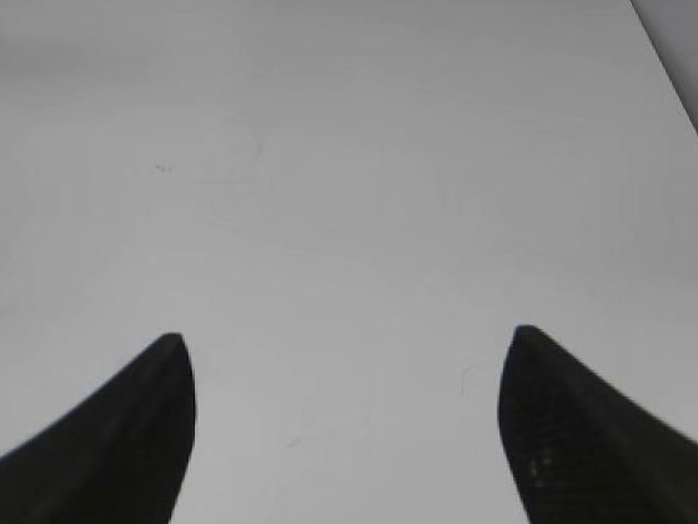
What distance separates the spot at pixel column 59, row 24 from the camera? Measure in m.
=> 0.535 m
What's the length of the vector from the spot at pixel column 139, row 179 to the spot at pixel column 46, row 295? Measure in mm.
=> 102 mm
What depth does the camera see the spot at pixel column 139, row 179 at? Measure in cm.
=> 43.0 cm
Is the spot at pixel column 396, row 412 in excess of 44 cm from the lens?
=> no
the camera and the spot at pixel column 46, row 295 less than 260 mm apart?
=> no
